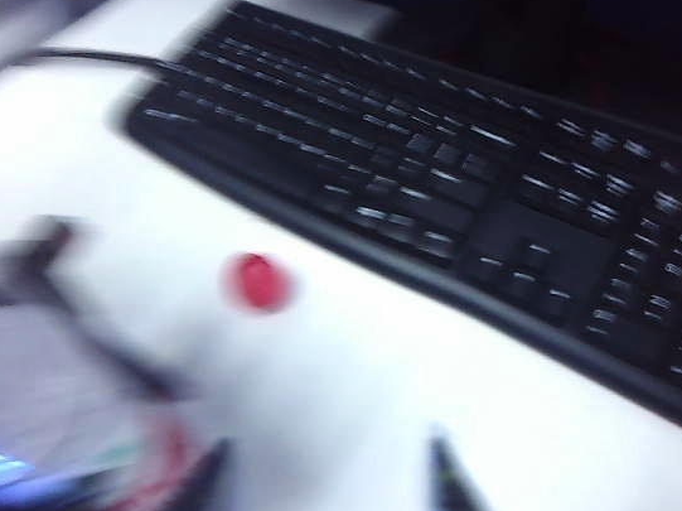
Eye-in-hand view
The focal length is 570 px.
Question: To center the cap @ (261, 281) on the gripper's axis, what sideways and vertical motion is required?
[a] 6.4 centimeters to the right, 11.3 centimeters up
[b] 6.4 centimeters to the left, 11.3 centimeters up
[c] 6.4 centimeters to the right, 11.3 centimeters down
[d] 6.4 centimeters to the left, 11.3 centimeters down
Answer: [d]

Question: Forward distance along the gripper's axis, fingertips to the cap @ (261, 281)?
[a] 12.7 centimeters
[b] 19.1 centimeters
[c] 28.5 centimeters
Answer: [b]

